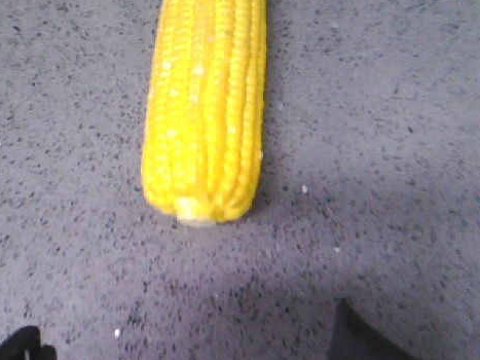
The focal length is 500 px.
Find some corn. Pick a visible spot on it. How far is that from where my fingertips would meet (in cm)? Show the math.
Where the fingertips would meet: pixel (192, 359), depth ≈ 11.7 cm
Corn: pixel (205, 114), depth ≈ 20.3 cm
Ahead = object depth - fingertip depth = 20.3 - 11.7 = 8.6 cm
Right of the fingertips ≈ 0.7 cm
Down from the fingertips ≈ -7.4 cm
Straight-line distance = sqrt(ahead^2 + right^2 + down^2) = sqrt(8.6^2 + 0.7^2 + (-7.4)^2) = 11.4 cm
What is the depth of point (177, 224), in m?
0.242
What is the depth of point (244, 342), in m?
0.229
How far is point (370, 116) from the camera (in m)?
0.251
